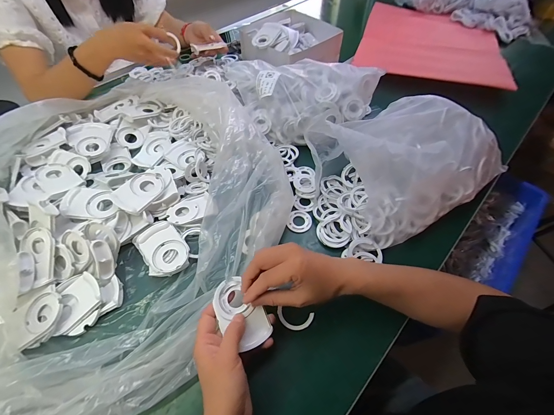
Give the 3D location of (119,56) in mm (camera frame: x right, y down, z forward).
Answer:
(-321, -308, 538)

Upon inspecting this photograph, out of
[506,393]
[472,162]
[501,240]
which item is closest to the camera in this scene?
[506,393]

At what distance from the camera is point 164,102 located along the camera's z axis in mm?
594

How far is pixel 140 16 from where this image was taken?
79.2 cm

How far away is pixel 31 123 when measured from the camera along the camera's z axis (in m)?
0.514

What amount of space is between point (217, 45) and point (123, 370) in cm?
66.6

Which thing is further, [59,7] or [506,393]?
[59,7]

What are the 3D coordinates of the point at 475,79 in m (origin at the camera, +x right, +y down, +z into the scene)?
(0.522, -0.336, 0.692)

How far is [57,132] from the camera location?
54.3cm

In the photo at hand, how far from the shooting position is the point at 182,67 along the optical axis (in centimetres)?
72.8

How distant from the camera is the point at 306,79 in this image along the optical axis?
53.4 centimetres

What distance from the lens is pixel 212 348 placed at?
0.291m

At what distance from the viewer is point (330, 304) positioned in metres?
0.372

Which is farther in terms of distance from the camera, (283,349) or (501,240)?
(501,240)

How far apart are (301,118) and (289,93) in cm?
6.0

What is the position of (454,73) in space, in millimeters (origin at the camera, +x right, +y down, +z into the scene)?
(508, -382, 753)

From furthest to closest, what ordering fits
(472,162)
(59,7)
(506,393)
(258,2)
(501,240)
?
(258,2), (501,240), (59,7), (472,162), (506,393)

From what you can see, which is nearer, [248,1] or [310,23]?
[310,23]

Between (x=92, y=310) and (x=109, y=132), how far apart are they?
1.194 ft

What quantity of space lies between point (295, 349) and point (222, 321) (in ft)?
0.339

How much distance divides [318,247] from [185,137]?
1.157 ft

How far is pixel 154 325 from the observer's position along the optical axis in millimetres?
351

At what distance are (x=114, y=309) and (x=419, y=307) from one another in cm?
41.4
